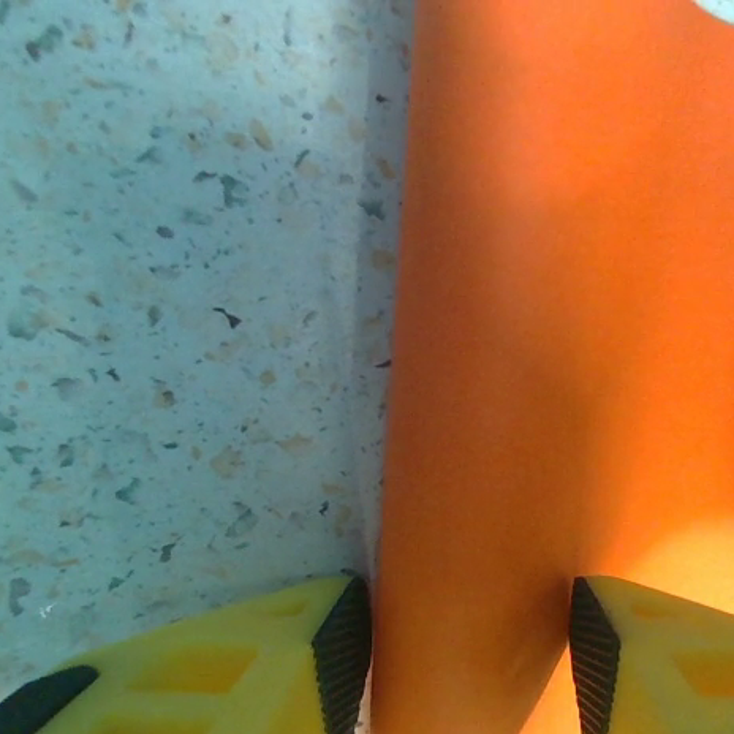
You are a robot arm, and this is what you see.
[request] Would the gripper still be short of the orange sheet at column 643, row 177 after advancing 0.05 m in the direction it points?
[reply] no
